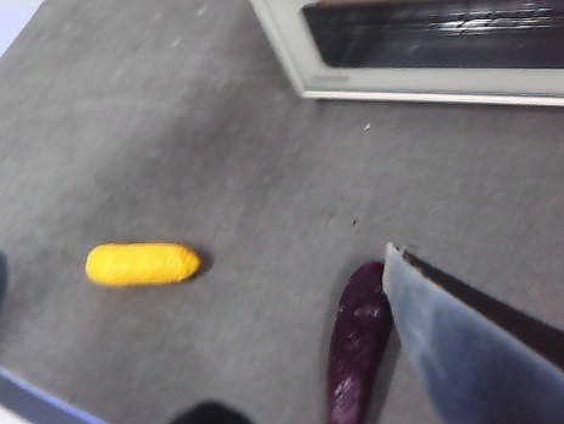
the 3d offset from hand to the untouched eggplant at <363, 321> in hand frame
right 12.8 centimeters, then down 21.2 centimeters, then forward 24.7 centimeters
